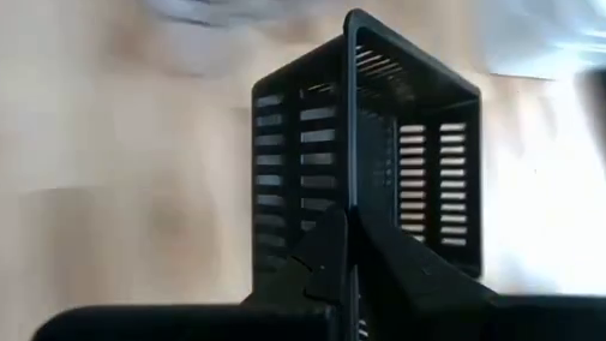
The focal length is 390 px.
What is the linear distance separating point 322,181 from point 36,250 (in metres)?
0.216

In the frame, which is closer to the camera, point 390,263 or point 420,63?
point 390,263

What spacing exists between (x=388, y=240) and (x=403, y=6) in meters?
0.325

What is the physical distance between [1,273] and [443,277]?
10.85 inches

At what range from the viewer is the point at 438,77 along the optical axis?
179 mm

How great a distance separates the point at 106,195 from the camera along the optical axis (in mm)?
263

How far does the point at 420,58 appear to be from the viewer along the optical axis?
0.518ft

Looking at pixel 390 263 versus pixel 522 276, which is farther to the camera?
pixel 522 276

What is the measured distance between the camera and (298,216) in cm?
13.6

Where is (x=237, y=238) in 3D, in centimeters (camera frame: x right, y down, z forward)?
(-4.7, 4.9, 28.4)

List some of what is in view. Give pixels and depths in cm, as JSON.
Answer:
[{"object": "black slotted basket", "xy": [369, 155], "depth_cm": 20.4}]

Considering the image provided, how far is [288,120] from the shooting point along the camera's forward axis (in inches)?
5.66

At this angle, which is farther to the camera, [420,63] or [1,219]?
[1,219]

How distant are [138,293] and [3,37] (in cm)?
19.0

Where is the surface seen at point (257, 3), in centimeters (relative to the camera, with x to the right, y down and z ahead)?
(-3.6, -13.5, 31.0)

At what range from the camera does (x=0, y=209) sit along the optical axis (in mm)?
245

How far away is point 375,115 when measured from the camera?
0.209 meters

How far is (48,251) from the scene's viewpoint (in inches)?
9.85
